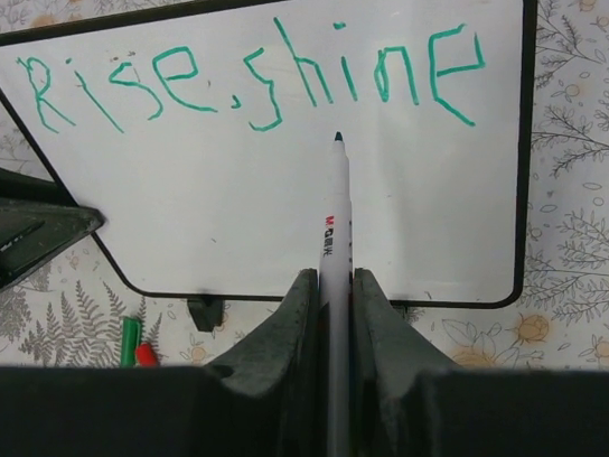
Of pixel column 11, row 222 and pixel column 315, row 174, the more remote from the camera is pixel column 11, row 222.
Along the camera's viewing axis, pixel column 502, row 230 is 26.8 centimetres out.
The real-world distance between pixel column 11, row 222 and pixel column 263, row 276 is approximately 17.0 centimetres.
